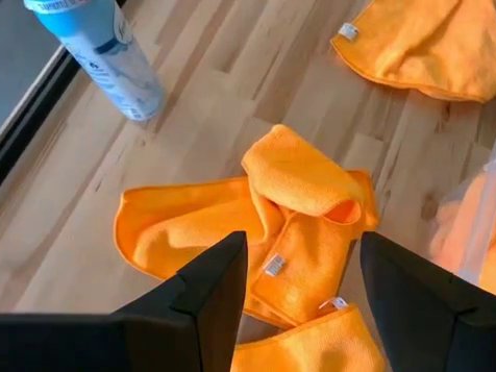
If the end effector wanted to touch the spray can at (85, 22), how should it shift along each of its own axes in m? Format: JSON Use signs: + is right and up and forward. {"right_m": -0.164, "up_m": 0.091, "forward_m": 0.199}
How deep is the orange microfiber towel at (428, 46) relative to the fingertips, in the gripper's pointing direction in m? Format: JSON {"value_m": 0.375}
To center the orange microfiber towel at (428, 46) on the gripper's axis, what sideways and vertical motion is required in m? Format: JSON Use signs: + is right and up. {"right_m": 0.184, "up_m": 0.083}
